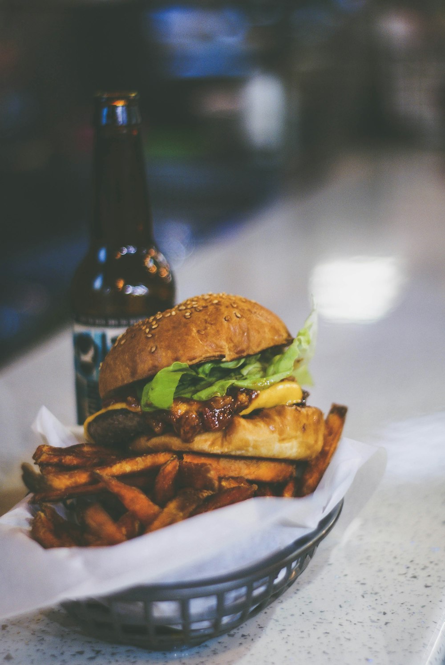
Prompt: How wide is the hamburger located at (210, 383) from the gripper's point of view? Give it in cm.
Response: About 11.4 cm, judging by the image.

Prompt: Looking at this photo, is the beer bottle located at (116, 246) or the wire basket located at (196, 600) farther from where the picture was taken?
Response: I'd go with the beer bottle.

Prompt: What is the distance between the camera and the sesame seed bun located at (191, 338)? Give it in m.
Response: About 0.565 m.

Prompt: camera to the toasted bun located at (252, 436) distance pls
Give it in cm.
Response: Roughly 54.1 cm from the viewpoint.

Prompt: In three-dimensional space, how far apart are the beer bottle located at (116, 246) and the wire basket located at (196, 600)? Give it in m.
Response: approx 0.276 m

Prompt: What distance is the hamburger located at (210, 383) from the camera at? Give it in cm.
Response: Somewhere near 58.1 cm.

